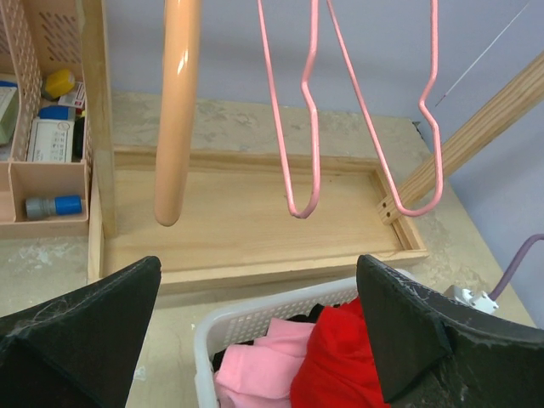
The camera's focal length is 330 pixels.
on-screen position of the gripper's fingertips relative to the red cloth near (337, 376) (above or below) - above
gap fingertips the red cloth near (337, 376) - 20.8 centimeters
